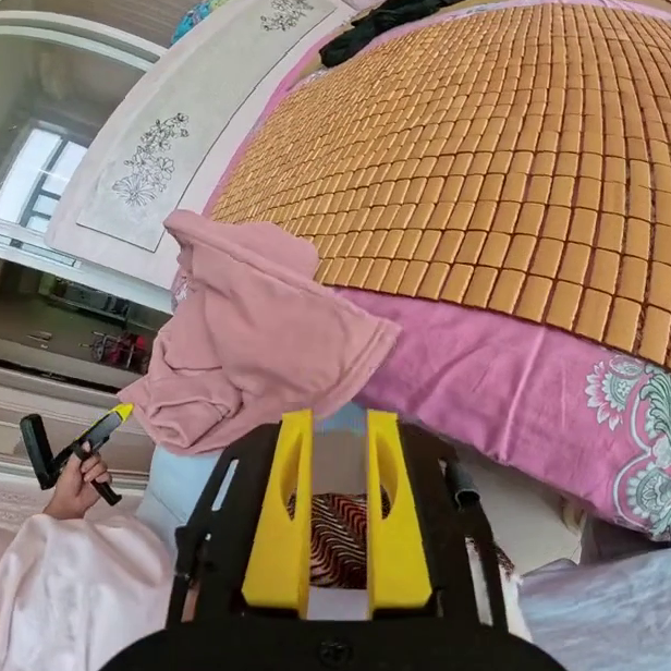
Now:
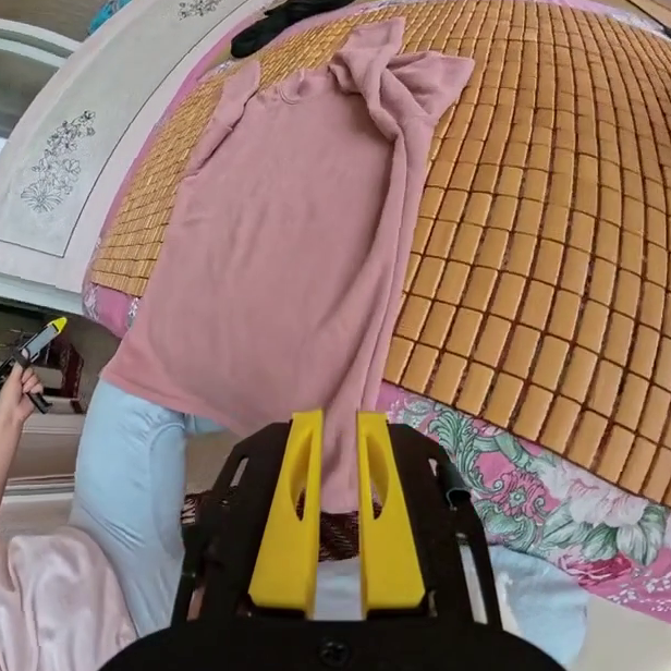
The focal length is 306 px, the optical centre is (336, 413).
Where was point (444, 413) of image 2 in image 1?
[657, 376]
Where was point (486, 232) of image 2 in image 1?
[655, 193]
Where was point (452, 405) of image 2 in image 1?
[664, 366]
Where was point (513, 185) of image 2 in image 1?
[664, 157]
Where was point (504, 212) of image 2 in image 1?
[665, 179]
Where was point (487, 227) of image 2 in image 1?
[654, 189]
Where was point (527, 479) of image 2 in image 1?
out of view
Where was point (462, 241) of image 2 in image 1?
[636, 200]
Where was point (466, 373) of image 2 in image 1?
out of view
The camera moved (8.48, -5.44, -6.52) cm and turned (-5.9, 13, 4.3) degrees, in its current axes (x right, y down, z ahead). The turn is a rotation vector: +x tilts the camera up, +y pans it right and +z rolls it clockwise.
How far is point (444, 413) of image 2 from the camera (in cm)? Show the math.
Same point in image 1: (657, 376)
Lens distortion: too large to triangulate
Depth ≈ 23.5 cm
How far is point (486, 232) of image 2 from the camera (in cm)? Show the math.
Same point in image 1: (655, 193)
Lens distortion: too large to triangulate
Depth ≈ 22.0 cm
